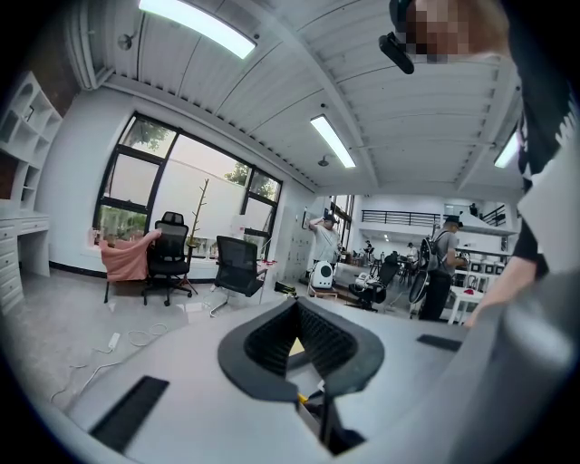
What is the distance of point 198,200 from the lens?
2252 millimetres

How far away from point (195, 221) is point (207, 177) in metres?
1.088

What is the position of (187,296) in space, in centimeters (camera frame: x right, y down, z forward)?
(-149.2, 93.0, 157.3)

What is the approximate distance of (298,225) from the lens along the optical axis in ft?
10.481

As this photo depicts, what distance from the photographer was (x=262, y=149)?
2632mm

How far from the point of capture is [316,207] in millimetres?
4495

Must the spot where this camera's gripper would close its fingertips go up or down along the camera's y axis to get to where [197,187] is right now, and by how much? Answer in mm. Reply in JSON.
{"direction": "up", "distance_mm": 893}

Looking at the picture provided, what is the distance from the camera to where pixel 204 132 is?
74.72 inches

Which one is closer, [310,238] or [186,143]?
[186,143]

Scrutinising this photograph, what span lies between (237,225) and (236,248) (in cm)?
102.3

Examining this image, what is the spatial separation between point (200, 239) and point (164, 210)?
85.5cm

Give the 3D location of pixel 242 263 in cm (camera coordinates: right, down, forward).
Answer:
(-52.7, 33.8, 140.3)

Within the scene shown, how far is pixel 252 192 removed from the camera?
3.055 meters

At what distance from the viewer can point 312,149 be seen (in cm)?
249.9

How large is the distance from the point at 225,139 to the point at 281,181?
1800 mm

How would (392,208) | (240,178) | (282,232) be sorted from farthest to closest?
(392,208) > (282,232) > (240,178)

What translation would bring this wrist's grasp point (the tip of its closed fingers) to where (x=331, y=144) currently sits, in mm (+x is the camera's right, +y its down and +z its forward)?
(575, -1342, 1670)

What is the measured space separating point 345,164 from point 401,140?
102.2 cm

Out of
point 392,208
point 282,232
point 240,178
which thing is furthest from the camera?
point 392,208

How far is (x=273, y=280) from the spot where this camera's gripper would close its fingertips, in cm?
295.4

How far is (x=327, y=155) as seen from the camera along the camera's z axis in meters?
2.589

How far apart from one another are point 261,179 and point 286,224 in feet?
4.141

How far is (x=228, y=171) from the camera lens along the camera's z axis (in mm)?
2609

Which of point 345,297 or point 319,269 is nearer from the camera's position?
point 319,269

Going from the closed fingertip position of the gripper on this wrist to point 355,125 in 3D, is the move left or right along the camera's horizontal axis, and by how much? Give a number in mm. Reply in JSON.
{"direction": "right", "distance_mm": 870}

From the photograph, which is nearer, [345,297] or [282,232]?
[345,297]

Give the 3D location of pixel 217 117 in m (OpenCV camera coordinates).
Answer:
(-1.322, -2.036, 1.831)
